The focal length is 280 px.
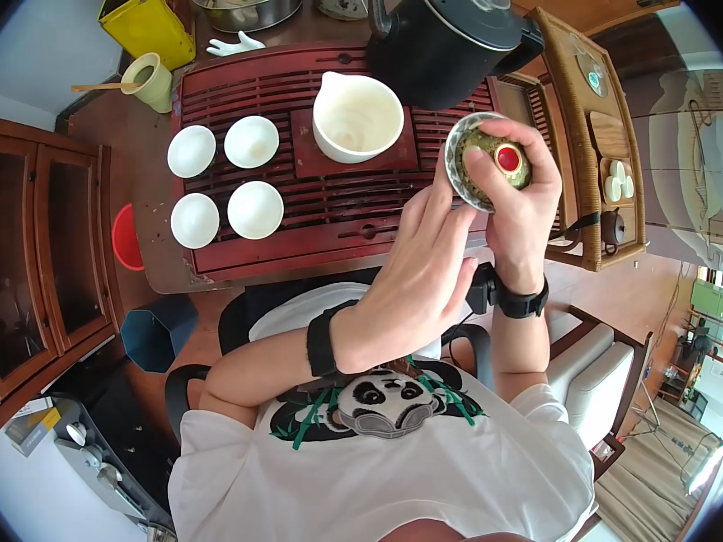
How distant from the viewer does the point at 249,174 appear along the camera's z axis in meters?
0.271

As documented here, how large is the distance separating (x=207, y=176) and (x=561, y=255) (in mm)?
773

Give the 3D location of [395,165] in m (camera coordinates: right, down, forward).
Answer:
(0.039, -0.121, 0.302)

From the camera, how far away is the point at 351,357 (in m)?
0.202

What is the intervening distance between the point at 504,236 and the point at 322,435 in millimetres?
229

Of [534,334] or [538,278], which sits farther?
[534,334]

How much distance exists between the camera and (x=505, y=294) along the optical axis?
25.1cm

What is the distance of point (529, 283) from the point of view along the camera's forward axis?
215mm

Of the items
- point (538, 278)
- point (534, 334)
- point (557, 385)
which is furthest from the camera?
point (557, 385)

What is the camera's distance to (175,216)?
0.743 feet

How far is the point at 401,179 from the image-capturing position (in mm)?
309

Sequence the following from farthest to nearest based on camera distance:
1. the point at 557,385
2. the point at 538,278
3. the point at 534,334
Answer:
the point at 557,385 > the point at 534,334 > the point at 538,278

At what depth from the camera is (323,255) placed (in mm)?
306

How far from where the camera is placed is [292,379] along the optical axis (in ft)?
0.794

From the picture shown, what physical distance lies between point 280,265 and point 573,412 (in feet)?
4.477

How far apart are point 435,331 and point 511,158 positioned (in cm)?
14.3

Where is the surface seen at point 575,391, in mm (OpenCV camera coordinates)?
(957, 531, 876)

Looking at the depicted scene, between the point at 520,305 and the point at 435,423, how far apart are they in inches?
5.40

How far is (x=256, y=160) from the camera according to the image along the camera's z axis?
0.247 metres

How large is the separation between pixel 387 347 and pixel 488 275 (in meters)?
0.134

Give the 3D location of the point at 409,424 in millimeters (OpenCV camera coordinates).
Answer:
(44, 140, 224)

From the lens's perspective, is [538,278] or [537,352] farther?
[537,352]
